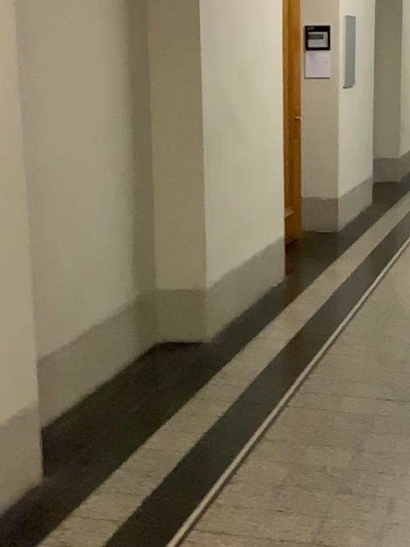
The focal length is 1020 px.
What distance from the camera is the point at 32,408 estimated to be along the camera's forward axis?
12.6 feet

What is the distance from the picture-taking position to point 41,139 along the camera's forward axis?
13.7 ft

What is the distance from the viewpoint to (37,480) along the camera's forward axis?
3795 mm

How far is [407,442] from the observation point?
4031mm

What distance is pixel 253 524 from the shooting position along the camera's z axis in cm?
340

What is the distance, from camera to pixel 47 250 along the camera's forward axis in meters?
4.30

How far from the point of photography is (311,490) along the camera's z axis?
11.9 feet

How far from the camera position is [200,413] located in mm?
4369

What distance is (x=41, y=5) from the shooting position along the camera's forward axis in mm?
4149
